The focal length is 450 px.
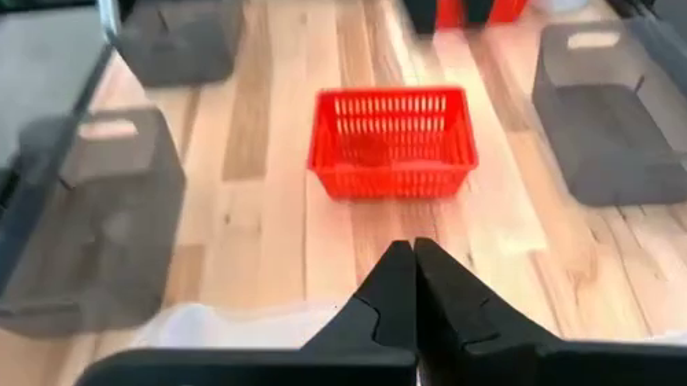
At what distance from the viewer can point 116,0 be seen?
0.676m

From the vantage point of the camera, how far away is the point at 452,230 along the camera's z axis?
418 millimetres

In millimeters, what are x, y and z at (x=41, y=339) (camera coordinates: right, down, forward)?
(-254, 124, 386)

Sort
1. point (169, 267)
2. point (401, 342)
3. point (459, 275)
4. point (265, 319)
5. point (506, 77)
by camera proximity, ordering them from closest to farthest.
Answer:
point (401, 342) → point (459, 275) → point (265, 319) → point (169, 267) → point (506, 77)

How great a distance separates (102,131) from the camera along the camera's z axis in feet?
1.504

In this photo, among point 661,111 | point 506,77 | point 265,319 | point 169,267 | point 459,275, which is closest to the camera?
point 459,275

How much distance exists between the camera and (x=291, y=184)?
46.9 centimetres

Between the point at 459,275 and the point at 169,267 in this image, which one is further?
the point at 169,267

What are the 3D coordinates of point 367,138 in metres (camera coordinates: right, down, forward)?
(0.027, -0.061, 0.495)

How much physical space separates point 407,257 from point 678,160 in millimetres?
377

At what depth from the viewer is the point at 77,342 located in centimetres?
38.2

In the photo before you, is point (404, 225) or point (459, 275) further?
point (404, 225)

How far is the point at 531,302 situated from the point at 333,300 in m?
0.166

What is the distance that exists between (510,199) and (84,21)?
0.709 meters

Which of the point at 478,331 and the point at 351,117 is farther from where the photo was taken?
the point at 351,117

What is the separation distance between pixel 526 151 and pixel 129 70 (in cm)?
52.9

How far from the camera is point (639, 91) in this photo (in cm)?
50.7

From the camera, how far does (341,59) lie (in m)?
0.601

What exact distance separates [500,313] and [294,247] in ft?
1.182

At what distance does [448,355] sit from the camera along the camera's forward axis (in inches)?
2.68

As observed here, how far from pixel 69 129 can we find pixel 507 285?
1.456 ft

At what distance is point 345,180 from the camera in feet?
1.356

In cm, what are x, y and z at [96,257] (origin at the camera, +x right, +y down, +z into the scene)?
(-23.4, 6.1, 43.3)
